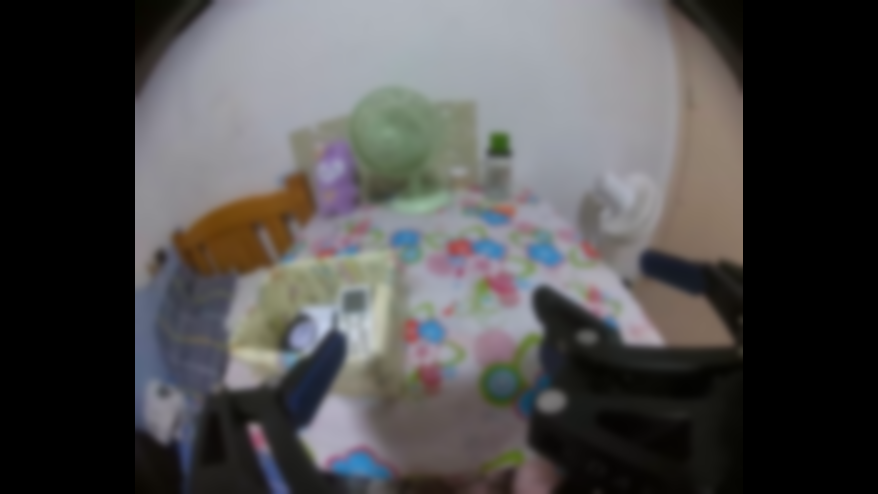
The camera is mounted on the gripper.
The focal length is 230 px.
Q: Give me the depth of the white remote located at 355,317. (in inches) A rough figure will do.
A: 10 inches
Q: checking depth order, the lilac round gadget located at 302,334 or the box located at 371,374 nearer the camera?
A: the box
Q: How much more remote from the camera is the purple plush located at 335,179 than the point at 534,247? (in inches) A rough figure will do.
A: 5 inches
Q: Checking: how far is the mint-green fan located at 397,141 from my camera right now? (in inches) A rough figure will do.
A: 17 inches
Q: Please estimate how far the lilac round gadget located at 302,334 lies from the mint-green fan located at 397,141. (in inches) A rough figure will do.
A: 16 inches
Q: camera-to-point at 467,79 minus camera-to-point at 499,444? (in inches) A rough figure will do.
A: 13 inches
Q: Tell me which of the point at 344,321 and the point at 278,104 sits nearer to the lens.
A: the point at 344,321
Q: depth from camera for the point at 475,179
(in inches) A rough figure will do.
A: 28 inches
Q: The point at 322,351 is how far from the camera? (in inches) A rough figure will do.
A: 3 inches
